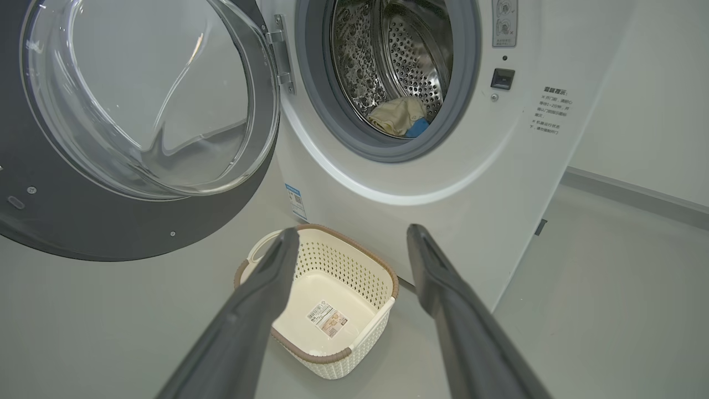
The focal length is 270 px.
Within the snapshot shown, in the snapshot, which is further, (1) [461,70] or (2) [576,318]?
(2) [576,318]

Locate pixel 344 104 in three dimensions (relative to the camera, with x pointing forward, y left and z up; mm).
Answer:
(569, 19, 194)

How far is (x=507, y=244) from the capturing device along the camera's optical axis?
0.402 metres

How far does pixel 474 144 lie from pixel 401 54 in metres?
0.420

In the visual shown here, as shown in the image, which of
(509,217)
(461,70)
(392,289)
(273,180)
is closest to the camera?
(461,70)

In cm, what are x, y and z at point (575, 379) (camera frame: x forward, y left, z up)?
(47.4, -40.0, -32.7)

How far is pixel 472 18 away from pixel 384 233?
0.405m

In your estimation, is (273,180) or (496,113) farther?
(273,180)

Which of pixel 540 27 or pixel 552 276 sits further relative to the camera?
pixel 552 276

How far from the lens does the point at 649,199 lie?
2.686 ft

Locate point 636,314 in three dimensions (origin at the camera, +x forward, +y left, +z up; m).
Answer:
(0.559, -0.608, -0.251)

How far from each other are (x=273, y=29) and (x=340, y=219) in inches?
16.68

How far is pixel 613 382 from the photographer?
46.5 cm

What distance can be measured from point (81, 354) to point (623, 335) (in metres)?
1.133

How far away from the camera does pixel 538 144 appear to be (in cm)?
30.7

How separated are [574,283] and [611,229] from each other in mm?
279

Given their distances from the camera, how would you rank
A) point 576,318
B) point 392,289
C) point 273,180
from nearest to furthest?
point 392,289, point 576,318, point 273,180

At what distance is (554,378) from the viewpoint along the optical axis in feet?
1.571

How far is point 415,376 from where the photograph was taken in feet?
1.628

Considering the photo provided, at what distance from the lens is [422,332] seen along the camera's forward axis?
557 millimetres

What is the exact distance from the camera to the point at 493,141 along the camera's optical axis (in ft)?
1.154

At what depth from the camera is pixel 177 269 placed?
0.739 metres

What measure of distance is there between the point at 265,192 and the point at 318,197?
38.0 centimetres
